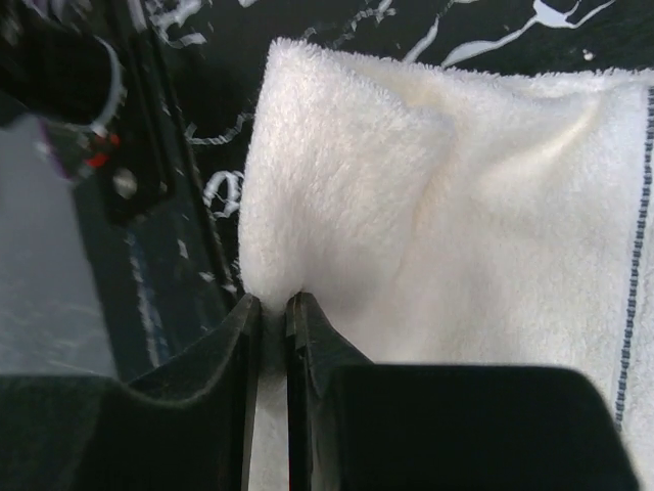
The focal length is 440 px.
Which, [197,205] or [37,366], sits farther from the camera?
[37,366]

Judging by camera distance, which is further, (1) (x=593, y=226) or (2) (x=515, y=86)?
(2) (x=515, y=86)

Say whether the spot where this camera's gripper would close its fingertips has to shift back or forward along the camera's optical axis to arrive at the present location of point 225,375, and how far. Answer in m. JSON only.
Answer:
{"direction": "back", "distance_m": 0.074}

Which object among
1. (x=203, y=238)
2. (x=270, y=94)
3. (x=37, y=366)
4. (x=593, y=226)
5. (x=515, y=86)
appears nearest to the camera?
(x=270, y=94)

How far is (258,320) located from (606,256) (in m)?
0.13

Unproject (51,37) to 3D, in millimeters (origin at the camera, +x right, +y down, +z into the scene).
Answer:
(-167, -126, 258)

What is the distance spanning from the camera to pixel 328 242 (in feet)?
0.46

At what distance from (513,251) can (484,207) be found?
0.067ft

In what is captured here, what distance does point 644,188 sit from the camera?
15.7 centimetres

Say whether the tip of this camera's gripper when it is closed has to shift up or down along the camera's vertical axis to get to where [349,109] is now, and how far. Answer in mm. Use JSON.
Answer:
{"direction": "up", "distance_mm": 58}

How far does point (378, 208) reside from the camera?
0.474ft

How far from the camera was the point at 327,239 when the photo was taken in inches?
5.52

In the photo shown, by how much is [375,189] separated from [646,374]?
115 millimetres

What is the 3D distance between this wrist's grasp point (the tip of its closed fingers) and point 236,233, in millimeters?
126

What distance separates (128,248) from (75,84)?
114 mm

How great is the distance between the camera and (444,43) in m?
0.21

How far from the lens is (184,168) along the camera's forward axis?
0.29 metres

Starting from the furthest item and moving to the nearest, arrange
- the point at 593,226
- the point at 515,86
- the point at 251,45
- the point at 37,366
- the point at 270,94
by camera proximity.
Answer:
the point at 37,366 > the point at 251,45 > the point at 515,86 > the point at 593,226 > the point at 270,94

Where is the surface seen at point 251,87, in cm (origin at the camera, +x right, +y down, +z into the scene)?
(-4.5, -9.3, 26.1)

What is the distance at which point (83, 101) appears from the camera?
0.28 meters

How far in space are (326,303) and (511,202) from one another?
3.33 inches

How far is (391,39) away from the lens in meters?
0.22

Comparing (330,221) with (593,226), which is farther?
(593,226)

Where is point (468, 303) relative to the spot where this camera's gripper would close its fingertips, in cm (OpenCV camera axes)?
(7.5, 0.5, 3.7)

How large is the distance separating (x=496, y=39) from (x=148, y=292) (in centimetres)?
25.8

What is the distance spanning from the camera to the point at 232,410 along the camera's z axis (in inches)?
2.55

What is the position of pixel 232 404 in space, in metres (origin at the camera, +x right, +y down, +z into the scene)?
(-0.014, 0.024, 0.065)
